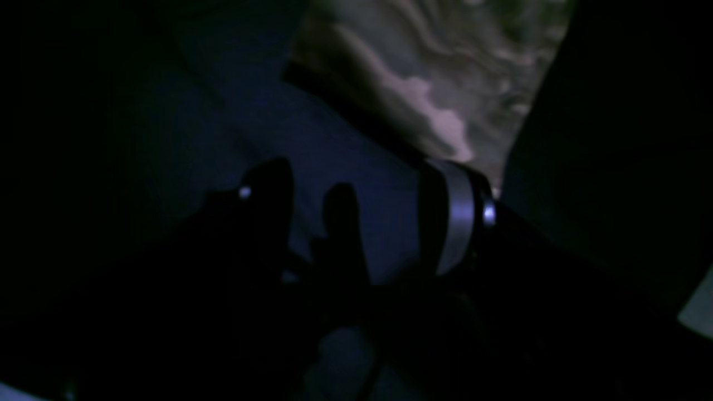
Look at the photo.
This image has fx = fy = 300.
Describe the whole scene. The scene is very dark, with a dim blue surface in the middle and a crumpled piece of brownish-grey cloth lying near the top. Two dark gripper fingers reach in from the lower part of the view. Most of the surroundings are lost in shadow.
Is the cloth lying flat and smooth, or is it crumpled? The cloth looks creased and crumpled.
Tell me how far into the scene pixel (258, 15) sits, measured from the camera. (Unit: centimetres) Pixel (258, 15) sits about 21.5 centimetres away.
Where along the depth axis is the point at (334, 145), counting from the camera? (Unit: centimetres) It's about 20.6 centimetres away.
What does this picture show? It shows a dark gripper over a dimly lit blue surface with a wrinkled piece of cloth on it.
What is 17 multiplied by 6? 102
How far does pixel (258, 15) sit from the point at (334, 145)? (Unit: centimetres) Roughly 11.0 centimetres in a straight line.
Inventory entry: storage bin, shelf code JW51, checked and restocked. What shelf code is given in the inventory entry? JW51
